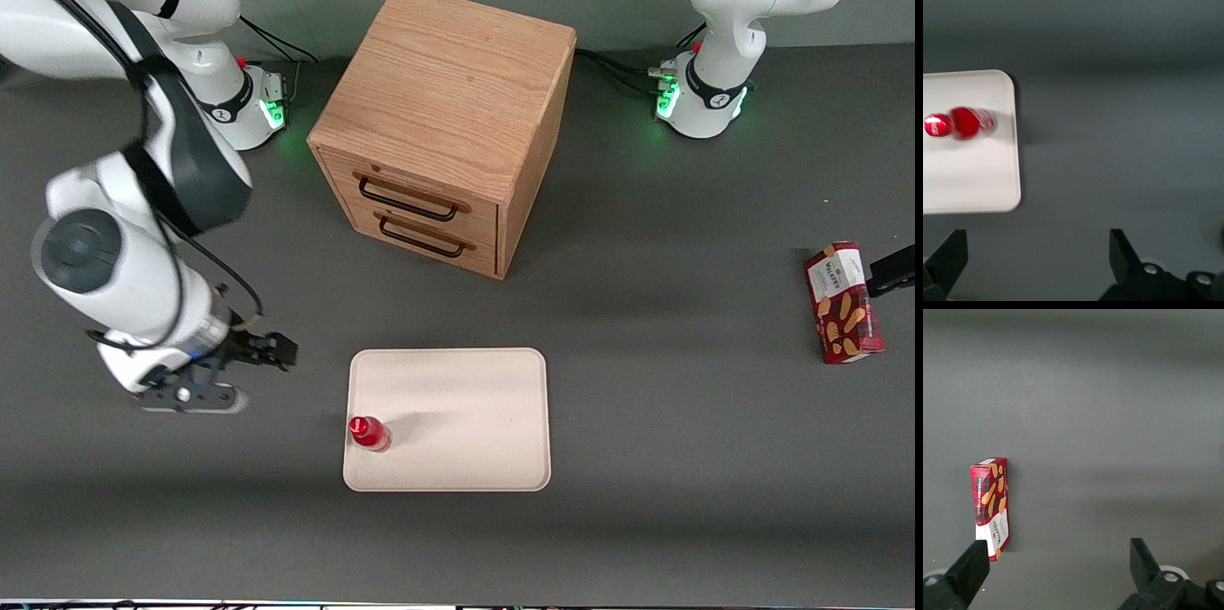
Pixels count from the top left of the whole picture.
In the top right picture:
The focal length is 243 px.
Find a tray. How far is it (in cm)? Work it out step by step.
Pixel: (923, 176)
Edge pixels: (930, 74), (934, 213)
Size in the image = sqrt((934 - 930)**2 + (213 - 74)**2) = 139 px
Actual size ~ 27.0 cm
Depth = focal length * actual size / size in the image = 243 * 27.0 / 139 = 47.2 cm
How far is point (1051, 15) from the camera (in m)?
0.432
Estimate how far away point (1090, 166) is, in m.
0.462
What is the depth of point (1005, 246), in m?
0.484
